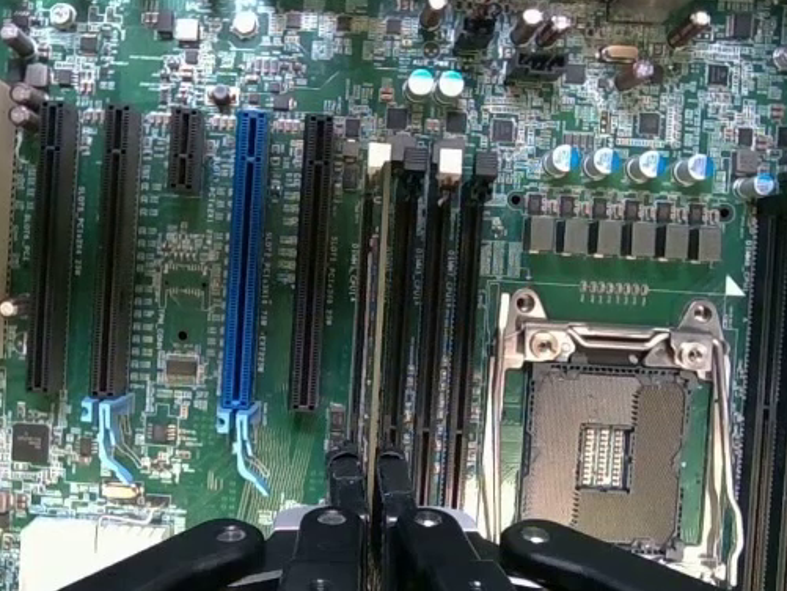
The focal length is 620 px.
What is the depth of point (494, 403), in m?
0.190
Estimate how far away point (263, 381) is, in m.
0.196
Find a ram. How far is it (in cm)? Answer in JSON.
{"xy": [368, 307], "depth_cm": 19.3}
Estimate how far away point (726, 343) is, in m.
0.190
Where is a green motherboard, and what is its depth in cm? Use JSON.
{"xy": [194, 307], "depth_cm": 19.6}
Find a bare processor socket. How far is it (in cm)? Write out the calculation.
Position in the image: (608, 439)
Opposite edges: (486, 416), (731, 440)
Size in pixels = sqrt((731 - 486)^2 + (440 - 416)^2) = 246 px
True size ≈ 7.7 cm
Depth = focal length * true size / size in pixels = 620 * 7.7 / 246 = 19.4 cm
